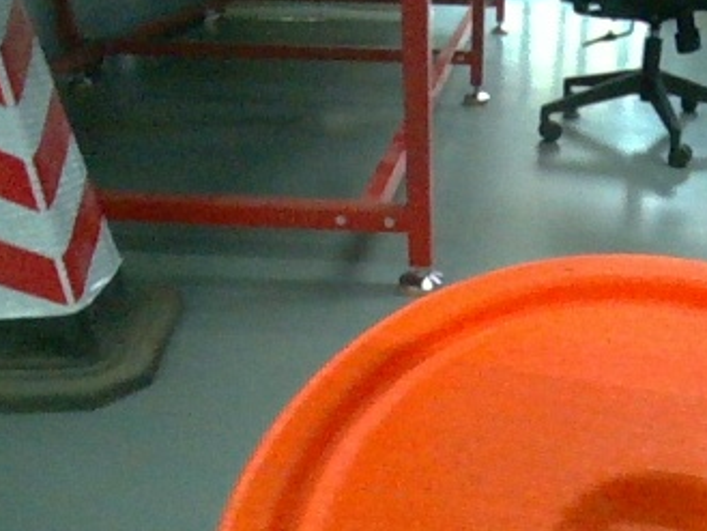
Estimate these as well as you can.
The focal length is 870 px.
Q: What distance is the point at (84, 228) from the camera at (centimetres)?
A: Roughly 131.2 cm.
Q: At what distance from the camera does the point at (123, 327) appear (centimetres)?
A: 135.5 cm from the camera.
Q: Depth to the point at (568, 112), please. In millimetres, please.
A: That's 2583 mm.
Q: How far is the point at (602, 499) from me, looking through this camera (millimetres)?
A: It's 72 mm away.
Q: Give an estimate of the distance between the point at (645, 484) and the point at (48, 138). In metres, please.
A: About 1.266 m.
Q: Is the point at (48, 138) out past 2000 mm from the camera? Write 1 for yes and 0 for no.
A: 0
